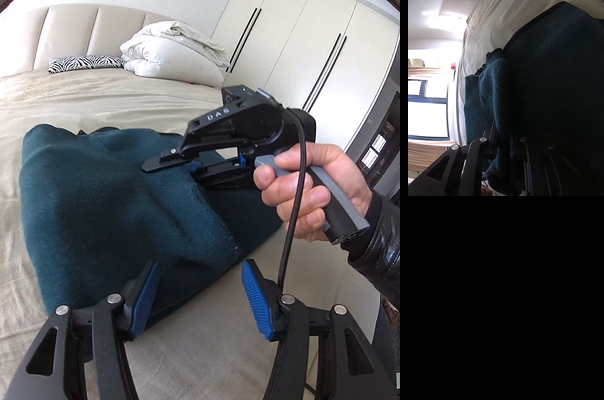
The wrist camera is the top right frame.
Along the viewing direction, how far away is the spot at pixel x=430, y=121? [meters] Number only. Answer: 1.72
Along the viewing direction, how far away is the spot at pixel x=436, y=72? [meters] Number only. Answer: 1.93
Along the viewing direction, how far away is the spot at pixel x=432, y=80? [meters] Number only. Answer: 1.93
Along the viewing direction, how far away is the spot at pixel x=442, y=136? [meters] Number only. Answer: 1.82
